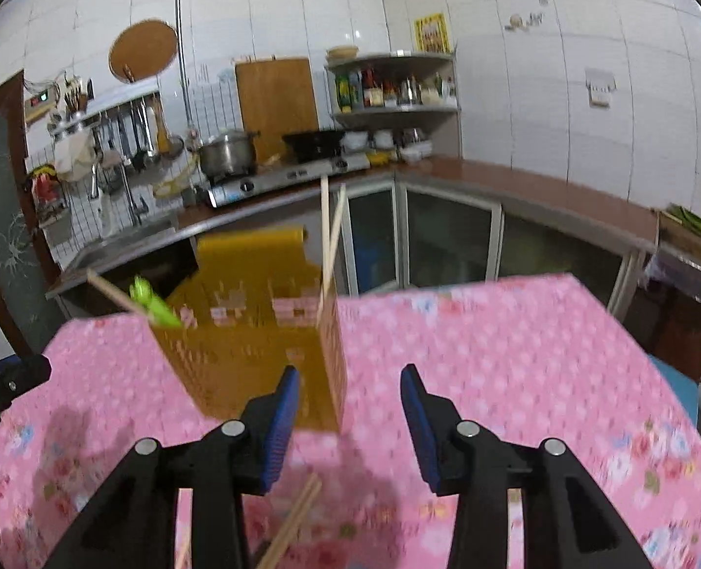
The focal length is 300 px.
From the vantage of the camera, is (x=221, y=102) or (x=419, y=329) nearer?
(x=419, y=329)

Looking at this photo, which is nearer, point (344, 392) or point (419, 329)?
point (344, 392)

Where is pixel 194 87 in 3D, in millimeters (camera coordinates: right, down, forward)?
(-779, -996, 1127)

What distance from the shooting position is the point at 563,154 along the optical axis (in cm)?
106.0

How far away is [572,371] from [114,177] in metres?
1.700

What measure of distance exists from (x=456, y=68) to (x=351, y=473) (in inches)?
73.26

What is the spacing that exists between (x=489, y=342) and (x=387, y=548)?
0.852ft

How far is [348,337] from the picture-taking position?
1.222 feet

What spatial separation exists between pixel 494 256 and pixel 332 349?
962mm

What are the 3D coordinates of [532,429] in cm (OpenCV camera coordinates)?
(17.4, 13.7, 22.4)

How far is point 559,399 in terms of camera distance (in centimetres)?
24.5

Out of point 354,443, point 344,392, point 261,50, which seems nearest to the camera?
point 354,443

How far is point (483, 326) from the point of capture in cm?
36.2

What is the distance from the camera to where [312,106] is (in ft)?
4.929

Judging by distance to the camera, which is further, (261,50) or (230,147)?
(261,50)

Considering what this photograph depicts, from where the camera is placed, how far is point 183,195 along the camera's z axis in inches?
50.77

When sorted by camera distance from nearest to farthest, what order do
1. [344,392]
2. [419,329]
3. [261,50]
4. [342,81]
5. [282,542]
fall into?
[282,542] → [344,392] → [419,329] → [261,50] → [342,81]

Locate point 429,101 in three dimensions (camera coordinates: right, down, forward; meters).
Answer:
(0.432, -1.000, 1.384)

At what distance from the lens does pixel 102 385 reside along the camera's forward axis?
30.5cm

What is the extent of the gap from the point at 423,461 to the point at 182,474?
0.223 feet

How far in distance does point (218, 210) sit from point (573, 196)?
132.3cm

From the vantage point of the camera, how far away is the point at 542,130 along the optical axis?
1100mm

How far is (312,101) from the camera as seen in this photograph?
1.491 metres
